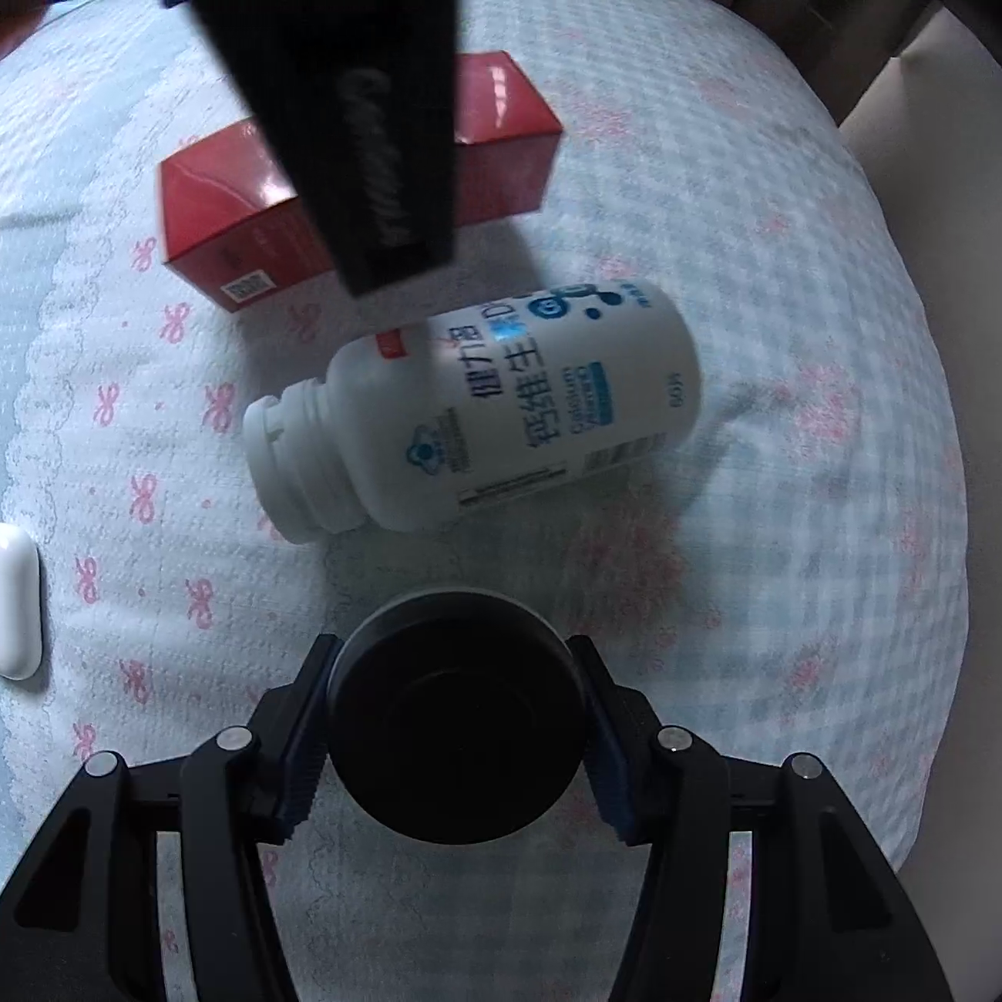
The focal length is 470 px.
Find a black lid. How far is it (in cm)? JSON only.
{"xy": [455, 694], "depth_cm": 7.5}
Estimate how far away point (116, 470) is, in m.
0.123
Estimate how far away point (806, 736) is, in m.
0.129
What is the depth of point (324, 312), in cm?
13.0
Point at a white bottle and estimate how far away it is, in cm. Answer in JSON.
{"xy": [438, 418], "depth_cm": 8.7}
